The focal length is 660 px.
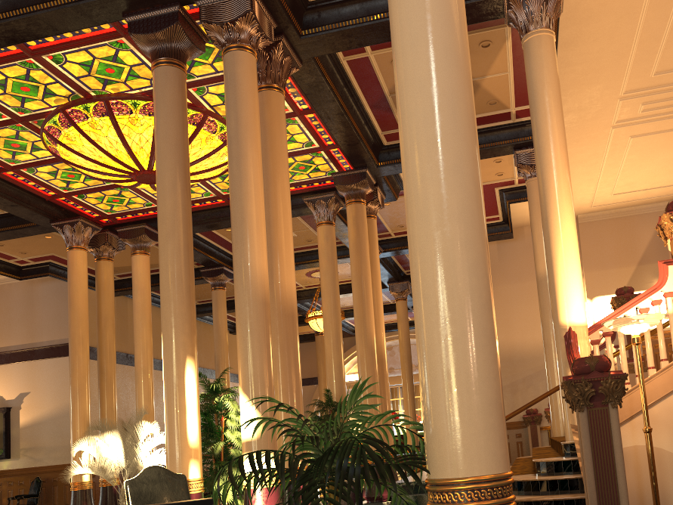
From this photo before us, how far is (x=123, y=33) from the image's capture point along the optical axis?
854cm

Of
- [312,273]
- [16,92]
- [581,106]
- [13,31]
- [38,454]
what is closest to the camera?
[13,31]

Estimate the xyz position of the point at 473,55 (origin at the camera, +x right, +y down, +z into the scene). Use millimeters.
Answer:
(1856, -2649, 9363)

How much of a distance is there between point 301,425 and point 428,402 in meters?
0.64

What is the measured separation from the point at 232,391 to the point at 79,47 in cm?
455

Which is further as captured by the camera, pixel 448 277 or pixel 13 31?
pixel 13 31

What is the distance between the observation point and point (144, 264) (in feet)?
45.6

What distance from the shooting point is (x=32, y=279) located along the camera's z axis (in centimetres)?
1795

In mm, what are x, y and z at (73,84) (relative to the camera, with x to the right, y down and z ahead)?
(-3449, -2146, 9555)

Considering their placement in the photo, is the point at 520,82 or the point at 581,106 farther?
the point at 581,106

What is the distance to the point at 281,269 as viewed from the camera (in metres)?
7.64

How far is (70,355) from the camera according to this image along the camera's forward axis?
12808 mm

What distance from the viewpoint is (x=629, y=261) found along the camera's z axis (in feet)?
51.5

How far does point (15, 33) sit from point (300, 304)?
14.9 m

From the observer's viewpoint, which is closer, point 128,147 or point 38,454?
point 128,147

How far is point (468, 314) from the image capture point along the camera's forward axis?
2.64 meters

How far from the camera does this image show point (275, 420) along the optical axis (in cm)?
299

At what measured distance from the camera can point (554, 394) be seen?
34.0 ft

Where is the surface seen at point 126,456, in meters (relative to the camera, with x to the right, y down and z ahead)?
(-3.94, 3.87, 12.52)

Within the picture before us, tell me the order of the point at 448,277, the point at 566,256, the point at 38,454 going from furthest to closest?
the point at 38,454 → the point at 566,256 → the point at 448,277

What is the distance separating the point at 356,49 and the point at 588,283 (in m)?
9.58

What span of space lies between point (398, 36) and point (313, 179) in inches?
391

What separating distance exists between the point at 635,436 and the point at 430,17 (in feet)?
16.4
